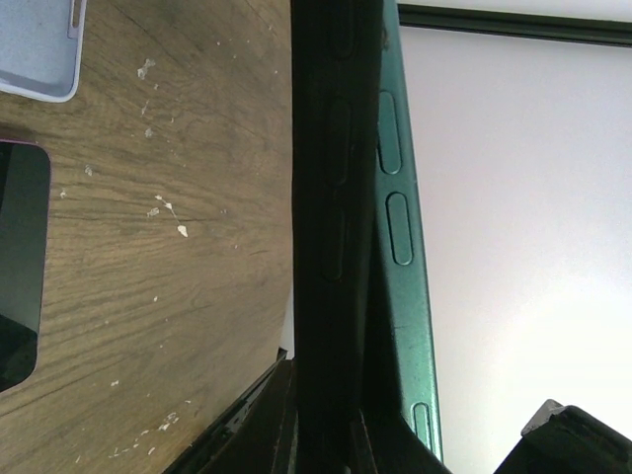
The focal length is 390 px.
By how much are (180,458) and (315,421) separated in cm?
51.5

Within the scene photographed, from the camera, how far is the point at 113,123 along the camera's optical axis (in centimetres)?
27.0

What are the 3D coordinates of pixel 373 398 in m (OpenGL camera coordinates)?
(0.010, -0.029, -0.072)

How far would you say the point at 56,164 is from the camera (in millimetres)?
235

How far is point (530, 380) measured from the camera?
74.6cm

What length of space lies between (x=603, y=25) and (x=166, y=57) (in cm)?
75.3

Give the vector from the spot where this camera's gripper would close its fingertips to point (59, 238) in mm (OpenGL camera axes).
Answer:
(-170, 36, -154)

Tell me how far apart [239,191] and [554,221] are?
589mm

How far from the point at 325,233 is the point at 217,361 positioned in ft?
1.71

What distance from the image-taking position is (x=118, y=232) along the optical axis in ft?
0.98

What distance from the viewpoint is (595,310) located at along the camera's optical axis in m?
0.71

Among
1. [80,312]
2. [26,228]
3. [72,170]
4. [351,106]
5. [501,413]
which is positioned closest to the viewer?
[351,106]

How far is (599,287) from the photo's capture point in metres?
0.70

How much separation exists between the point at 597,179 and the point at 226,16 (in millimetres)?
686

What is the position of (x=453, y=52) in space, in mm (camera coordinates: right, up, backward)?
(258, 362, -741)

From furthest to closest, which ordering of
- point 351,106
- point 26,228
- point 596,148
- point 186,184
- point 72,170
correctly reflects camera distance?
point 596,148 > point 186,184 > point 72,170 > point 26,228 > point 351,106

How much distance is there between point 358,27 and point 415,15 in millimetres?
820

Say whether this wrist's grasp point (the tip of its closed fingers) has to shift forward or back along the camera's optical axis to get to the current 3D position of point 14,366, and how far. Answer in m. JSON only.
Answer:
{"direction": "forward", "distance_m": 0.135}

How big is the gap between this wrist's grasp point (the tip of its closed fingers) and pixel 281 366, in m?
0.01

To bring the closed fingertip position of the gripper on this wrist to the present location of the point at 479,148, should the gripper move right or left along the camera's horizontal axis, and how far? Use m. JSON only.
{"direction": "right", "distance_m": 0.306}

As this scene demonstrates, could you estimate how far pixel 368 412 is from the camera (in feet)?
0.23

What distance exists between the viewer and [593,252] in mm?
704

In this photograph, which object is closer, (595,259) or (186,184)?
(186,184)

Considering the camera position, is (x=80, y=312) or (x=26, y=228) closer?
(x=26, y=228)

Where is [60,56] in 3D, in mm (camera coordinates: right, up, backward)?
(-147, 104, -217)

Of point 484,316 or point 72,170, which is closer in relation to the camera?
point 72,170

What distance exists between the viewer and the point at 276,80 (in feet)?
1.66
